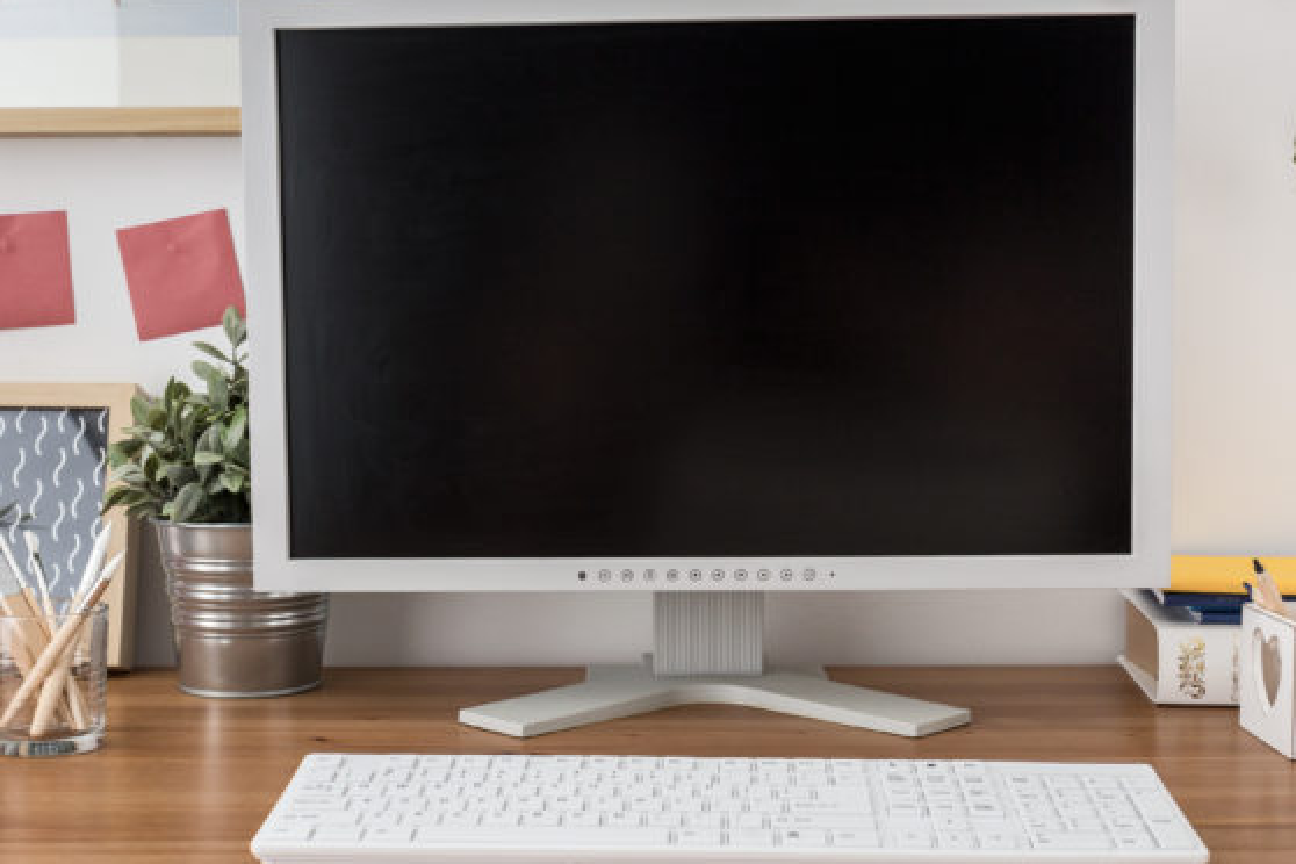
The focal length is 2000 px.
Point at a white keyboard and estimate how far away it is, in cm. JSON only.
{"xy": [725, 818], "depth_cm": 92.3}
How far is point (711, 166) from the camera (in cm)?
112.6
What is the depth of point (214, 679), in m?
1.204
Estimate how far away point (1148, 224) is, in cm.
112.2
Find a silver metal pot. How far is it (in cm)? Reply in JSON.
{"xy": [235, 616], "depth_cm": 119.5}
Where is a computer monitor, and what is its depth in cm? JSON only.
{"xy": [711, 305], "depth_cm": 112.9}
